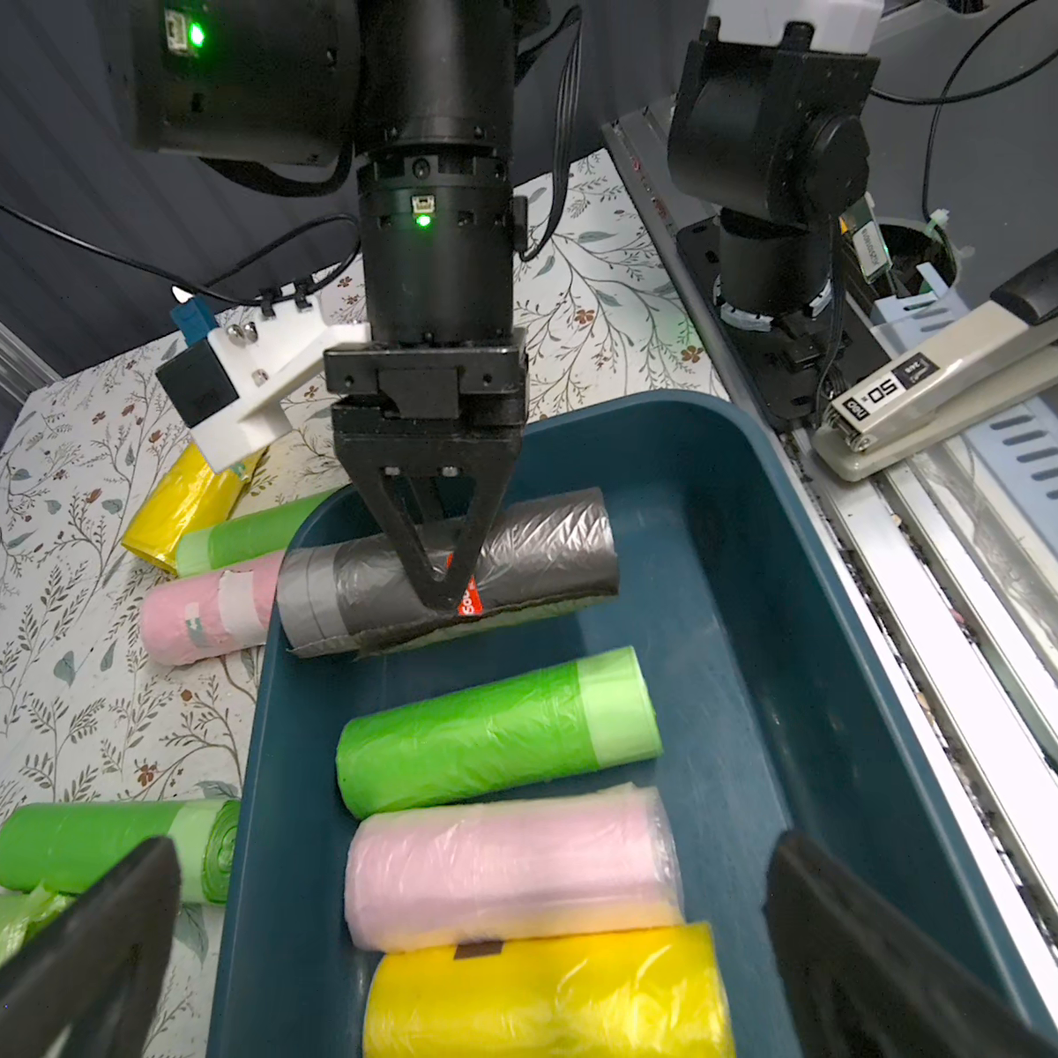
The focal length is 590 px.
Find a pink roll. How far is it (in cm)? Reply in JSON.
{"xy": [559, 865], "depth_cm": 21.4}
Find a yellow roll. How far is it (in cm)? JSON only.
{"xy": [600, 994], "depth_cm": 19.5}
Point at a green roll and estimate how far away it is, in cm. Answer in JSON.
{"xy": [559, 721], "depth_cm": 25.1}
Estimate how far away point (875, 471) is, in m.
0.304
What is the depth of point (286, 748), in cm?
27.5
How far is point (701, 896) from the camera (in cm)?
23.7
